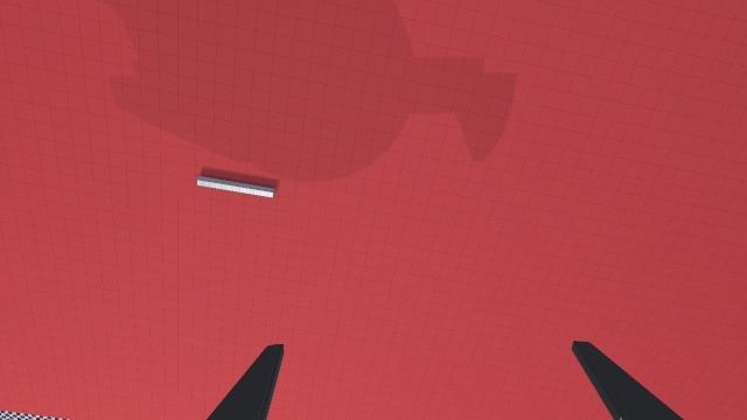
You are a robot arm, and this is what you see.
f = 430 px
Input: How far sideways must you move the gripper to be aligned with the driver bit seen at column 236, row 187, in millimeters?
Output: Left: 95 mm
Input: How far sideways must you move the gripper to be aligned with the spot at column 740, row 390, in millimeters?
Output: Right: 239 mm
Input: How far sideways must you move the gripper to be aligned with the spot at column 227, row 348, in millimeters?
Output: Left: 118 mm
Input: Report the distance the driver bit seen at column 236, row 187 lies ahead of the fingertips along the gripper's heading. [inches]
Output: 4.0 in
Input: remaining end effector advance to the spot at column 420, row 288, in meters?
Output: 0.107 m
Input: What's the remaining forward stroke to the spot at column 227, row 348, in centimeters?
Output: 10.9 cm
